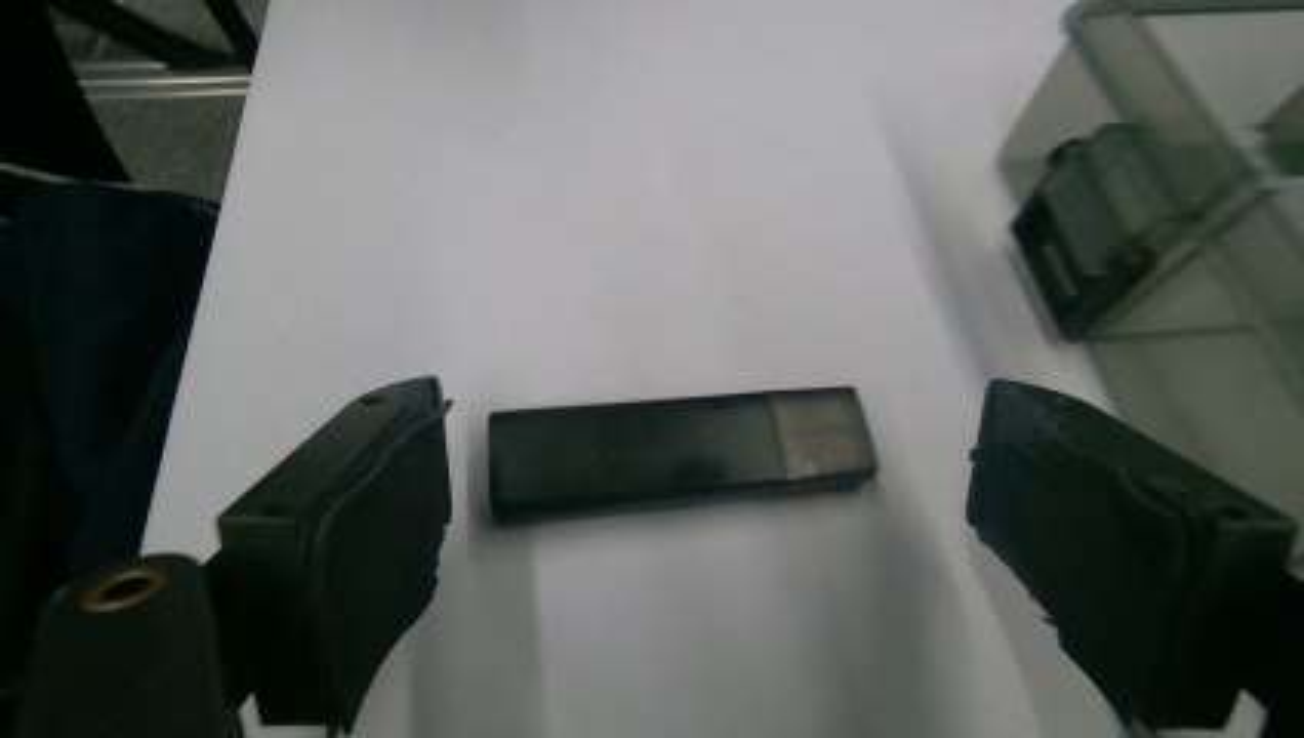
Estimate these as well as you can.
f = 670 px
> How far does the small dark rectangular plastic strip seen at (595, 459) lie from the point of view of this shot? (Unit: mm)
105 mm.
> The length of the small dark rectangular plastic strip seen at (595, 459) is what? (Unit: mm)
60 mm.
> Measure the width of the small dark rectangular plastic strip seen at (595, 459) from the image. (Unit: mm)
16 mm.
